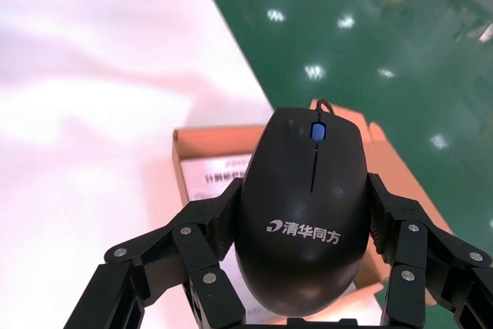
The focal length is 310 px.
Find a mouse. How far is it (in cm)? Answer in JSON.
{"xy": [310, 209], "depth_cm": 12.6}
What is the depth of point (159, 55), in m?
0.538
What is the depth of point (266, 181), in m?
0.133
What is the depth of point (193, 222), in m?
0.118
